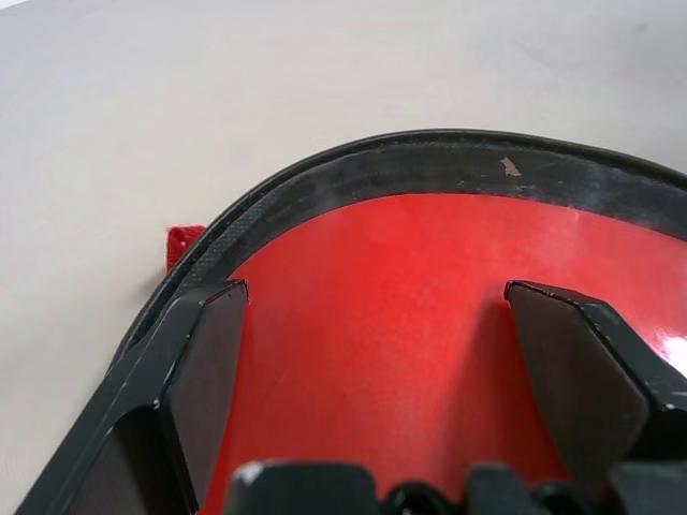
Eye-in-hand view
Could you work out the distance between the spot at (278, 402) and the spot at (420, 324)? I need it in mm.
Best guess: 39 mm.

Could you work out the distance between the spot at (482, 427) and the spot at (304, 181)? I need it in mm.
Best guess: 88 mm.

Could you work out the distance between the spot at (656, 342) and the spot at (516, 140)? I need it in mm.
Best guess: 79 mm.

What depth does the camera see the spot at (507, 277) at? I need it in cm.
Approximately 11.6 cm.

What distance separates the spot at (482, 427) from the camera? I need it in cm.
That's 9.4 cm.

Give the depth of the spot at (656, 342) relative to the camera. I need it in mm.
Around 108 mm.

